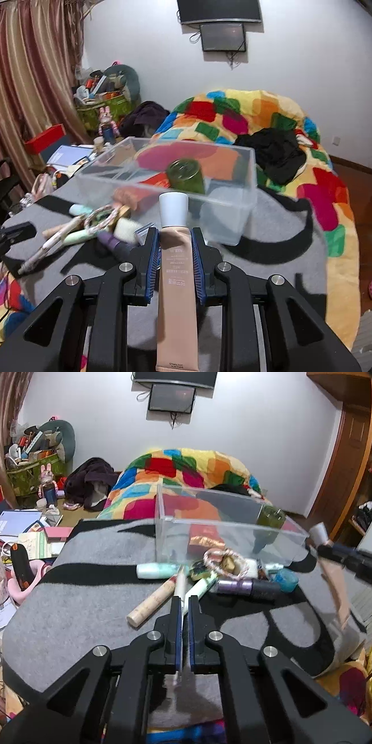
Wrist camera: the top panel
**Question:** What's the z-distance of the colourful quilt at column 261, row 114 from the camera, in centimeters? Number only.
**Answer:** 76.7

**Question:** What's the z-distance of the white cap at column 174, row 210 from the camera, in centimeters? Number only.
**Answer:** 12.8

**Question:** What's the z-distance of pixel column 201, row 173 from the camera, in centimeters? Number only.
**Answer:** 19.7

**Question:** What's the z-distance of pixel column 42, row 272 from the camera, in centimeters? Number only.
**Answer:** 16.2

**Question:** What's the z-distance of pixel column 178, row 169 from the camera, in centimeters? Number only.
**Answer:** 20.0

